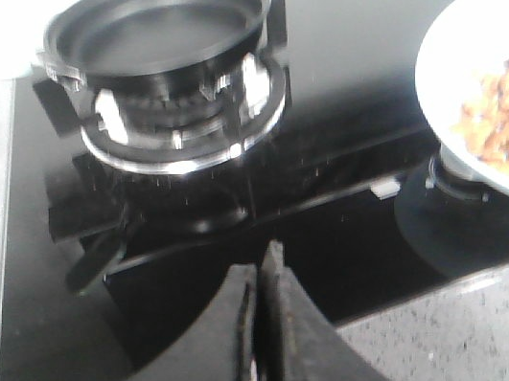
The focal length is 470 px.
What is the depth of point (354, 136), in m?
0.366
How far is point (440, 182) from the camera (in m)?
0.322
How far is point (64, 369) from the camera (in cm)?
25.8
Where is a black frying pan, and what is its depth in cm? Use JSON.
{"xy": [165, 39], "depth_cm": 37.7}
